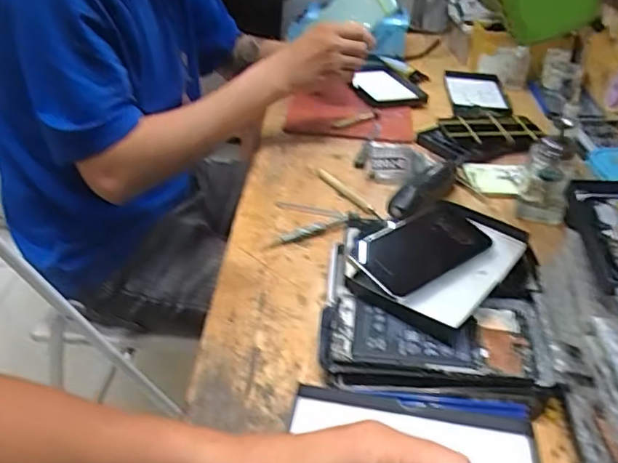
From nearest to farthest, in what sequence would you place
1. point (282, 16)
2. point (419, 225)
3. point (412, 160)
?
1. point (419, 225)
2. point (412, 160)
3. point (282, 16)

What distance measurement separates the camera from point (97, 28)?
61.8cm

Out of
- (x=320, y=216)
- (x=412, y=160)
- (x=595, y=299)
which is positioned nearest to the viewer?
(x=595, y=299)

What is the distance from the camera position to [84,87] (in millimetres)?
632

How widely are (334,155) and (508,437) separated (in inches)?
17.71

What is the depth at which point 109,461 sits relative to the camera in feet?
0.983

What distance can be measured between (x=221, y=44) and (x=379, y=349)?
728mm

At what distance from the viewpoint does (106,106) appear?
645 mm

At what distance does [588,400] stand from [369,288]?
0.607 feet

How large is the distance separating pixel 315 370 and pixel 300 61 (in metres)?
0.422

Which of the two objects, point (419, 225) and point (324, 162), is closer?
point (419, 225)

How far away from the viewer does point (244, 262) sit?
1.814 feet

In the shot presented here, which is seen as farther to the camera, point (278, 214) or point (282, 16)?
point (282, 16)

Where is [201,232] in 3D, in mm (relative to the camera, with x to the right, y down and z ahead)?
(-161, 1, 807)

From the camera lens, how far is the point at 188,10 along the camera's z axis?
90.5 centimetres

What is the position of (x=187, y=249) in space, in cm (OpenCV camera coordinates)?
(-17.8, 2.7, 79.4)

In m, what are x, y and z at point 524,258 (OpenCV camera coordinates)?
(0.206, 0.026, 0.509)

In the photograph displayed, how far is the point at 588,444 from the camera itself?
1.221 feet

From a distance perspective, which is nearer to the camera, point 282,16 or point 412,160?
point 412,160

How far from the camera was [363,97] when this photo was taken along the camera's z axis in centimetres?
90.2

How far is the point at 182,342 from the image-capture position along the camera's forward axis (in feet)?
2.729

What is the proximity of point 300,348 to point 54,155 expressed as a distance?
17.10 inches

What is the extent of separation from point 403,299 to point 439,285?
0.047 m
